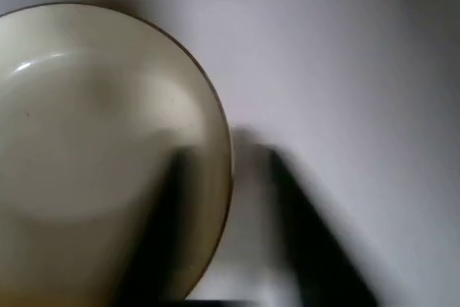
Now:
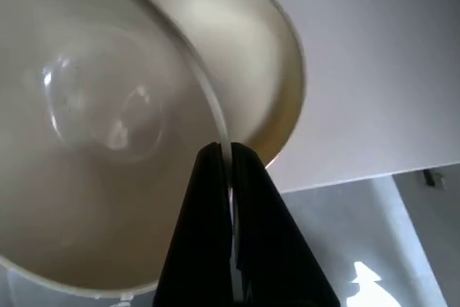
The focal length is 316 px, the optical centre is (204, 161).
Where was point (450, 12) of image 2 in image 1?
[444, 104]
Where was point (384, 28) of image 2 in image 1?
[362, 111]
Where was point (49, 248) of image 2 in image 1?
out of view
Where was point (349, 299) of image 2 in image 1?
out of view
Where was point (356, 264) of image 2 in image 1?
out of view
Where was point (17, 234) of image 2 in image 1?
out of view
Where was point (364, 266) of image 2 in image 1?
out of view
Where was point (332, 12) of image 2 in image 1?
[298, 82]
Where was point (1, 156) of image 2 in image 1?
out of view
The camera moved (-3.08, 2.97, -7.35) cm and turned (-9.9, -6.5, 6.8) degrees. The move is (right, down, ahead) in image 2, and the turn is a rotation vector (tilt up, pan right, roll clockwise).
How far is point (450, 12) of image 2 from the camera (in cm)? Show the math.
In image 1: (444, 104)
Lens distortion: small
Without the rotation = (444, 104) rotated by (9.9, 6.5, -6.8) degrees = (510, 0)
Disparity in x = 510 - 450 = 60 px
Pixels from centre = 510 - 204 = 306 px
Depth = (focal length * move right - pixels from centre * move ahead) / disparity = (316 * (-3.08) - 306 * (-7.35)) / 60 = (-973.28 - (-2249.1)) / 60 = 1275.82 / 60 = 21.3 cm
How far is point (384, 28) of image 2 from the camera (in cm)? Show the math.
In image 1: (362, 111)
Lens distortion: small
Without the rotation = (362, 111) rotated by (9.9, 6.5, -6.8) degrees = (408, 24)
Disparity in x = 408 - 384 = 24 px
Pixels from centre = 408 - 204 = 204 px
Depth = (focal length * move right - pixels from centre * move ahead) / disparity = (316 * (-3.08) - 204 * (-7.35)) / 24 = (-973.28 - (-1499.4)) / 24 = 526.12 / 24 = 21.9 cm
